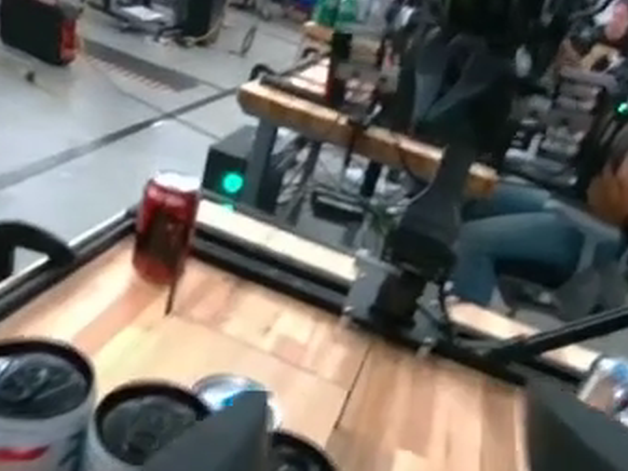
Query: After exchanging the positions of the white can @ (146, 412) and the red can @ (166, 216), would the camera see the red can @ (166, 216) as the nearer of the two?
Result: Yes.
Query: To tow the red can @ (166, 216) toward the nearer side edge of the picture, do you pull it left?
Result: Yes.
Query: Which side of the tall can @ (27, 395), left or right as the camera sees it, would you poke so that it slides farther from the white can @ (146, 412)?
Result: Right.
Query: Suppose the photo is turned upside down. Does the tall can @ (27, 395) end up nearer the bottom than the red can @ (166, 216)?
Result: No.
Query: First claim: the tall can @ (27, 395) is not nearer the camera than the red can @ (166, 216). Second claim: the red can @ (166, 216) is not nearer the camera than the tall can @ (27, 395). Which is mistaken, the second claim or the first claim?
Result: The first claim.
